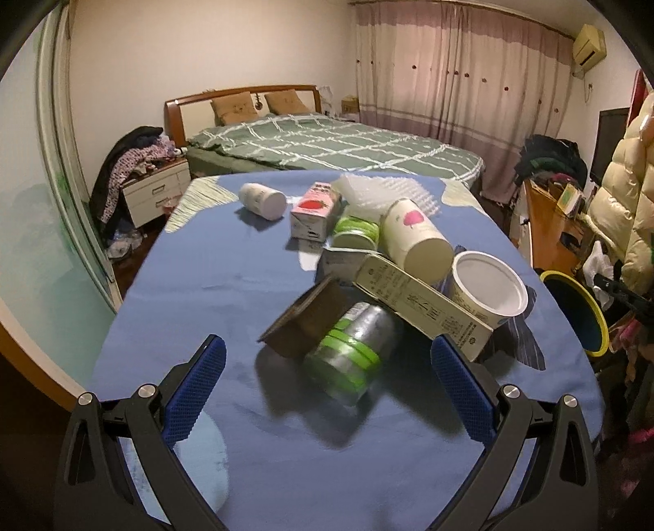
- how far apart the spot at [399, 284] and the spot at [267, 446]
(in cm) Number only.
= 16.3
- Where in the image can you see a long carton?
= [425, 304]
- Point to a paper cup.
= [416, 241]
